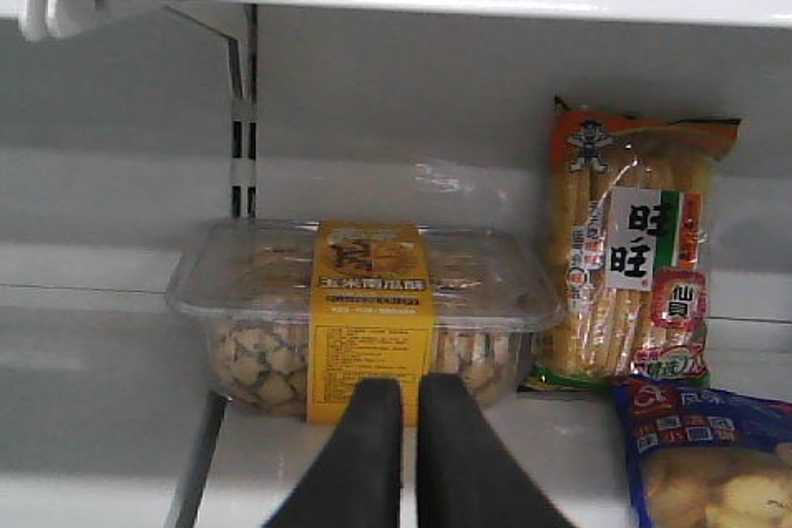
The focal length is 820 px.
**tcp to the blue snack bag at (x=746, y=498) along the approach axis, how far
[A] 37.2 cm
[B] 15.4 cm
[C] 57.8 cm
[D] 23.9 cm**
D

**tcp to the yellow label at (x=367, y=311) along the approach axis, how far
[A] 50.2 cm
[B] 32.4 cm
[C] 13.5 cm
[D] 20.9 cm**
B

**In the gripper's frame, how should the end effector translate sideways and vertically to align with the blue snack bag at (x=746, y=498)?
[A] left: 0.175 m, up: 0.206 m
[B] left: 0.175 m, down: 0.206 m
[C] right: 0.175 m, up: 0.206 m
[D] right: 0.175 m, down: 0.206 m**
D

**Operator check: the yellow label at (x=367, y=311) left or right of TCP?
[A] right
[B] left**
B

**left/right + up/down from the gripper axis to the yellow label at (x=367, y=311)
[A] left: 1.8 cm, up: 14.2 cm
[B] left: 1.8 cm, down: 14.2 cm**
B

